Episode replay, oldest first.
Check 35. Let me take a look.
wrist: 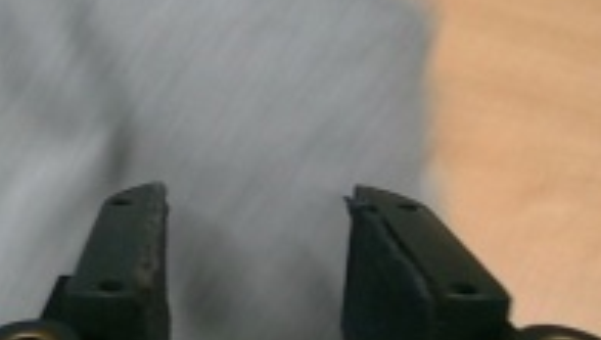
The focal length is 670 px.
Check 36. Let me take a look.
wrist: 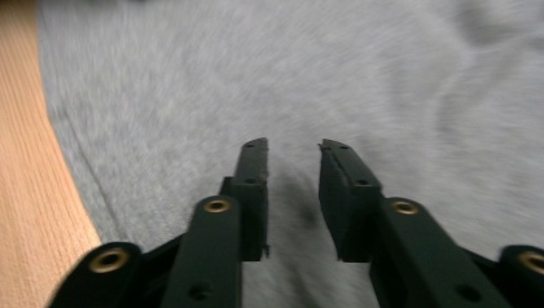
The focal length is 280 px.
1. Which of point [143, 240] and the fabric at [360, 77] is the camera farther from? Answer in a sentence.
I'd go with the fabric at [360, 77].
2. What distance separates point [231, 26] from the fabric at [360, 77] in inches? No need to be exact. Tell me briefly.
Estimated: 3 inches.
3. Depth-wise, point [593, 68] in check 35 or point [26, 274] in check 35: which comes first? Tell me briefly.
Going with point [26, 274] in check 35.
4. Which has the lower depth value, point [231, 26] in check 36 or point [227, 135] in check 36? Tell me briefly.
Point [227, 135] in check 36.
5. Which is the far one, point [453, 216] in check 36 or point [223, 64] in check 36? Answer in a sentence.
It would be point [223, 64] in check 36.
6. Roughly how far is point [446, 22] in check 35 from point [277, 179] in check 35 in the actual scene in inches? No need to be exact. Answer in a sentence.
The distance is about 3 inches.
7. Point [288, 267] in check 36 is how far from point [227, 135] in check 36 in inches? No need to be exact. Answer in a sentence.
I'd say 3 inches.
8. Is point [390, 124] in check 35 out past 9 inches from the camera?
nope
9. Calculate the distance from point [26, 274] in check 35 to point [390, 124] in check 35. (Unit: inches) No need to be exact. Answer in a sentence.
My estimate is 3 inches.
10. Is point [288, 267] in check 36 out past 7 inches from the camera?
nope
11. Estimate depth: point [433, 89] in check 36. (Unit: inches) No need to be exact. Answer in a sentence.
It's 6 inches away.
